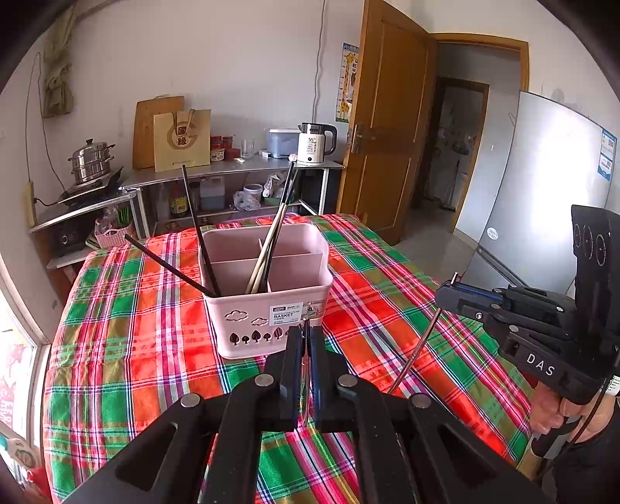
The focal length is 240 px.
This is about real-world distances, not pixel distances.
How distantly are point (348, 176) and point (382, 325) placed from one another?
3.913ft

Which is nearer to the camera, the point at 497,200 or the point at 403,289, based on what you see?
the point at 403,289

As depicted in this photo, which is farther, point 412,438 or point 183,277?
point 183,277

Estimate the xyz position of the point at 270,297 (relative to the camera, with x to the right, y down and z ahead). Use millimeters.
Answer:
(-39, 27, 247)

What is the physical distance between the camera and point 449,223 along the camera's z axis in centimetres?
285.4

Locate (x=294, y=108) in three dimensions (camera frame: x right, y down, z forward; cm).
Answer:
(-8.8, -110.2, 134.5)

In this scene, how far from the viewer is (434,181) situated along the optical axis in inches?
121.88

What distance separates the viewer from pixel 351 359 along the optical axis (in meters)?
0.311

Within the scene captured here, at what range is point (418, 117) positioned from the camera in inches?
52.79

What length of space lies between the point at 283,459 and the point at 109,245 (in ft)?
4.079

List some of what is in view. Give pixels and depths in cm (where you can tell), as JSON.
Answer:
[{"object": "wooden door", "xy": [388, 128], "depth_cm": 127.5}, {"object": "fridge", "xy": [543, 187]}, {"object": "steamer pot", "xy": [92, 160]}, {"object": "steel shelf", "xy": [233, 170], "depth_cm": 102.3}, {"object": "plaid cloth", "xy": [135, 349], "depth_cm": 26.4}, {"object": "paper bag", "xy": [182, 139], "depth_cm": 96.4}]

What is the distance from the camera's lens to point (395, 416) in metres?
0.064

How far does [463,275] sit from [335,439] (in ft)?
3.435

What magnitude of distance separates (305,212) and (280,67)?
1.055m

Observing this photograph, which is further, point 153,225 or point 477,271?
point 153,225

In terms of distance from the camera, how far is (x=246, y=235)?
0.982 ft

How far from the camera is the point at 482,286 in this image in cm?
86.4

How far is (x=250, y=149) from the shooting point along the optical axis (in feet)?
4.242
